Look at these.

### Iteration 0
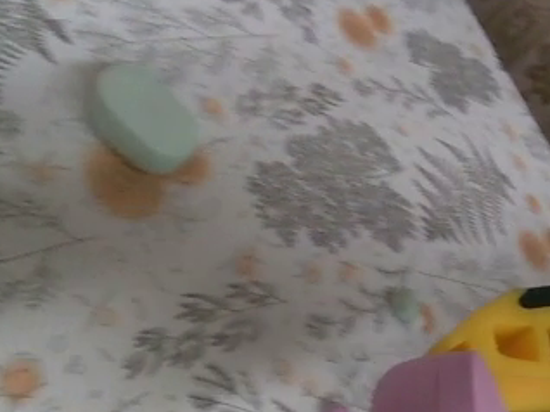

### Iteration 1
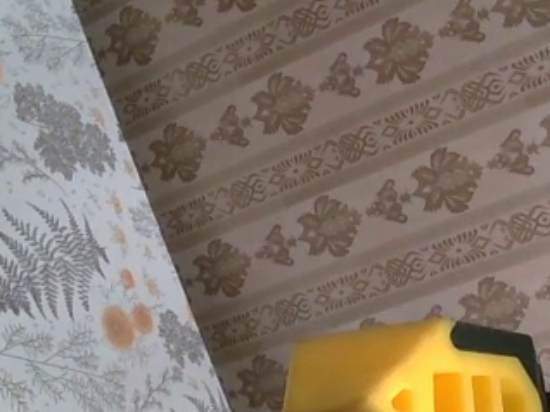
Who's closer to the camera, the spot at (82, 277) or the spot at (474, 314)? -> The spot at (82, 277)
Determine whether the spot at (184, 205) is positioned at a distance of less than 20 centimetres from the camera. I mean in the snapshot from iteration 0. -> Nope
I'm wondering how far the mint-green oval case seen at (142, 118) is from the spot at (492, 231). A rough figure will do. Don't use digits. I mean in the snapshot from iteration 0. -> Thirty-one centimetres
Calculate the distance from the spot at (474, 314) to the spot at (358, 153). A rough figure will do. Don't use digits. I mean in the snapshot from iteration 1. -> Twenty-one centimetres
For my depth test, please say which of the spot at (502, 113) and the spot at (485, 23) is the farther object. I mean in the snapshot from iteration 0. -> The spot at (485, 23)
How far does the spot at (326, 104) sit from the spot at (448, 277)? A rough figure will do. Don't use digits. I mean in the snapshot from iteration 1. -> Twenty-two centimetres
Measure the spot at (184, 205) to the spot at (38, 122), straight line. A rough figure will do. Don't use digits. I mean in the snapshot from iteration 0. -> Eight centimetres
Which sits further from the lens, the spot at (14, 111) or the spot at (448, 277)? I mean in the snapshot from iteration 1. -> The spot at (448, 277)
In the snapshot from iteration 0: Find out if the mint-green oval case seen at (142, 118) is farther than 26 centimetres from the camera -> Yep
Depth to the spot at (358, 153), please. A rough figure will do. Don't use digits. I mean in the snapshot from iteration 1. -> Seventy-two centimetres
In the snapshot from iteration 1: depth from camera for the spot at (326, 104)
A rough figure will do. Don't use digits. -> Seventy-three centimetres
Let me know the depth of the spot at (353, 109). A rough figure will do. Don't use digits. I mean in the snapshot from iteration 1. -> Seventy-two centimetres
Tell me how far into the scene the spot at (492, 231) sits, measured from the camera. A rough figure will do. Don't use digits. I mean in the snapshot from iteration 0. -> Fifty-four centimetres
